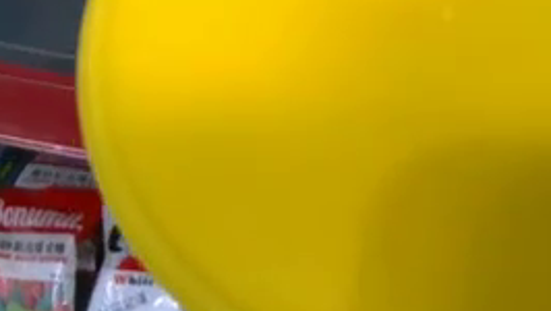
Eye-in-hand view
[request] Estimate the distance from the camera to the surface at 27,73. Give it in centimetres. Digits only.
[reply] 34.6
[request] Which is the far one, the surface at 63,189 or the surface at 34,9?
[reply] surface at 63,189
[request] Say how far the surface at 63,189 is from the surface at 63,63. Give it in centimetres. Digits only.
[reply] 45.1
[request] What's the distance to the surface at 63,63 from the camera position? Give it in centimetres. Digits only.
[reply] 34.6
